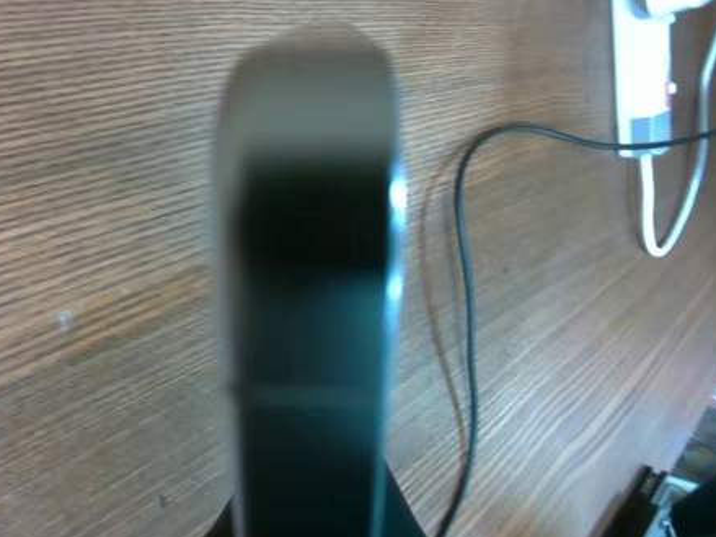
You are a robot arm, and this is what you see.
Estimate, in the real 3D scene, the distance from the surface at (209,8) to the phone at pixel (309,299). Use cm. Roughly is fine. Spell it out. sixteen centimetres
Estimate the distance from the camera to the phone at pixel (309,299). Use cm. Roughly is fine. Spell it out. four centimetres
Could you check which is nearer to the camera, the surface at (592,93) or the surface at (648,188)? the surface at (592,93)
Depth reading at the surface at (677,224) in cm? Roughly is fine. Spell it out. fifty-three centimetres
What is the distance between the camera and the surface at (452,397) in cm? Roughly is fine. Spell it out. twenty-nine centimetres
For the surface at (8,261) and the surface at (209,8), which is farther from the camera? the surface at (209,8)
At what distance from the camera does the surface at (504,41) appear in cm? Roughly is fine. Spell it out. thirty centimetres
